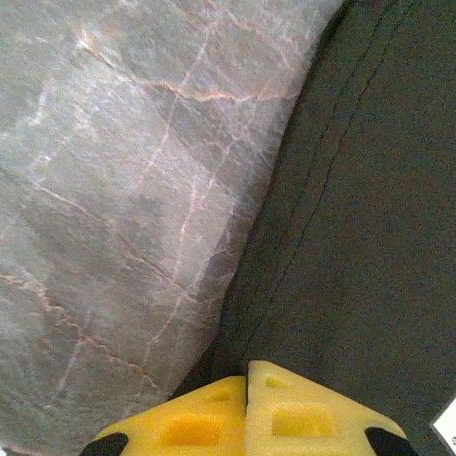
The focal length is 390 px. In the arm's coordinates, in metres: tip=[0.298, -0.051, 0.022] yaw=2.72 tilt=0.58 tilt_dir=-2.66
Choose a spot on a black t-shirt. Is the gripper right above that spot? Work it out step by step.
Black t-shirt: pixel (407, 200)
Where the gripper would land: (233, 373)
Error right in the picture ≈ 0.058 m
Error up in the picture ≈ 0.046 m
Picture right, in the arm's axes = (cos(yaw), sin(yaw)) = (cos(2.72), sin(2.72)) = (-0.912, 0.409)
Picture up, in the arm's axes = (-sin(yaw), cos(yaw)) = (-0.409, -0.912)
Move = error right × picture right + error up × picture up = 0.058 × (-0.912, 0.409) + 0.046 × (-0.409, -0.912) = (-0.072, -0.018) m
Target = tip + move = (0.298, -0.051) + (-0.072, -0.018) = (0.226, -0.069) m
Distance to move = √((-0.072)² + (-0.018)²) = 0.074 m
Lined up (within 0.02 m)? 0.074 ≥ 0.02, so no
